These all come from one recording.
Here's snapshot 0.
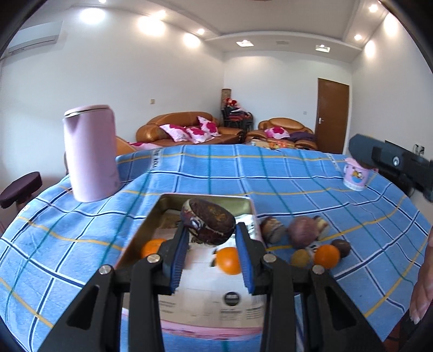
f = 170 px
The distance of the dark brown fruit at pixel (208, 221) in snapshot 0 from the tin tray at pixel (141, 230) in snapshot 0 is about 0.131 metres.
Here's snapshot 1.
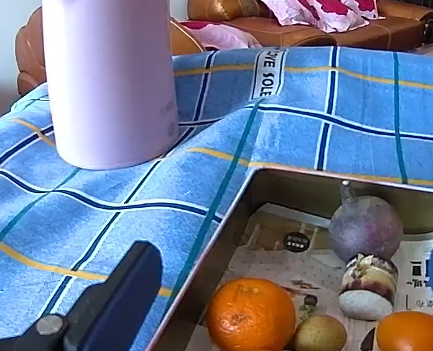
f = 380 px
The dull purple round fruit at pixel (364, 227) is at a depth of 0.215 metres.
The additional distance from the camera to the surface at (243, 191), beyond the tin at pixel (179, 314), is 0.063 metres.
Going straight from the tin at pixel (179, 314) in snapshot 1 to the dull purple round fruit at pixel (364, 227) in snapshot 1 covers 0.119 metres.
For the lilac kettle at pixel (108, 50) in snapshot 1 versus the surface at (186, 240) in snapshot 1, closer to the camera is the surface at (186, 240) in snapshot 1.
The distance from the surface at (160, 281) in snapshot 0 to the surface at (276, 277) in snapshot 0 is 0.054 metres.
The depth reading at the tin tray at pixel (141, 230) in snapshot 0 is 0.193 metres.
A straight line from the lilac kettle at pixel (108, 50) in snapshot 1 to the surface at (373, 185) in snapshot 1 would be 0.240 metres long.
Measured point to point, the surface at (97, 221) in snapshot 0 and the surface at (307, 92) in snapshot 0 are 4.588 metres apart.
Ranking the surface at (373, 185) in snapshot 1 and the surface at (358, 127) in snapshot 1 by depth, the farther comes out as the surface at (358, 127) in snapshot 1.
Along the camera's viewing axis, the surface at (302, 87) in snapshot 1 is 0.417 metres out.
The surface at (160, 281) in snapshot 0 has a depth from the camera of 0.065 metres.
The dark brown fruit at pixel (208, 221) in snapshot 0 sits 0.103 metres from the camera.
